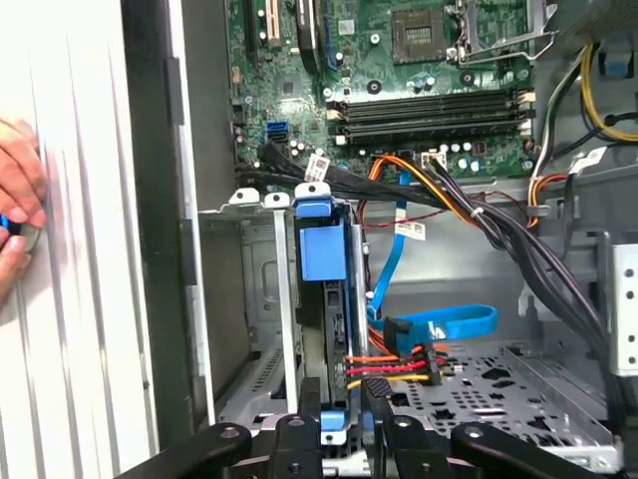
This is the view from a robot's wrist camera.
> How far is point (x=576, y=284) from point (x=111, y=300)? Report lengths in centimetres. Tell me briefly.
The straight-line distance between point (x=576, y=284) and point (x=111, y=300) is 37.8 centimetres.
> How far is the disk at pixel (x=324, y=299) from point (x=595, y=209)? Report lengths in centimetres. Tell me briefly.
The straight-line distance between the disk at pixel (x=324, y=299) and point (x=595, y=209) is 18.2 centimetres.
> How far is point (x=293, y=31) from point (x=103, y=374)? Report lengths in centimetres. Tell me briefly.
The straight-line distance between point (x=293, y=31) and point (x=103, y=374) is 36.1 centimetres.
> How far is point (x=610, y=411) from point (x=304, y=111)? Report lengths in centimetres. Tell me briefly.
The straight-line distance between point (x=610, y=411) and point (x=304, y=111) is 28.7 centimetres.
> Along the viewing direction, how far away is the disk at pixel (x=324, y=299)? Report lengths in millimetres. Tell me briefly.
The distance from the camera to the disk at pixel (x=324, y=299) is 201 millimetres.
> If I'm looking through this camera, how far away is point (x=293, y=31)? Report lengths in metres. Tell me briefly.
The distance from the camera to point (x=293, y=31) is 0.328 metres.
